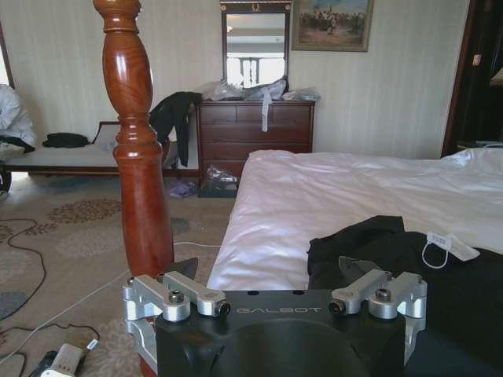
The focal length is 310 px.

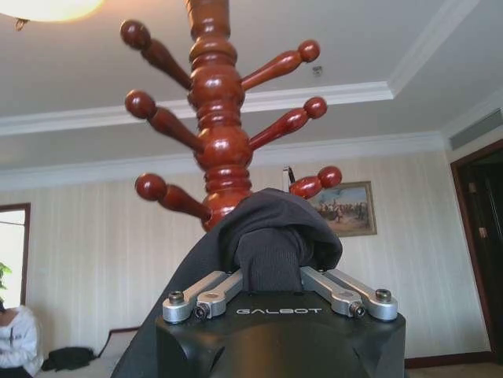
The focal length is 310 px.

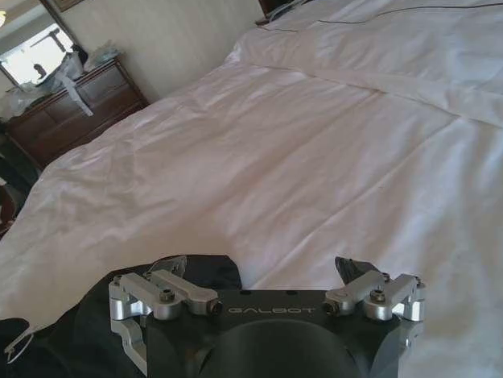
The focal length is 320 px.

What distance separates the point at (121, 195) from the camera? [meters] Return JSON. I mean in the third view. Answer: {"answer_m": 0.77}
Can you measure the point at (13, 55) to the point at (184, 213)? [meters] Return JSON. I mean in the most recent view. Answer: {"answer_m": 3.24}
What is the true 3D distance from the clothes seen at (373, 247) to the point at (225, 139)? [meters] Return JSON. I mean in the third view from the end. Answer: {"answer_m": 2.71}
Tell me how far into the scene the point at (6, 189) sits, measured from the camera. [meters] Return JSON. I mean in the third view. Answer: {"answer_m": 2.55}
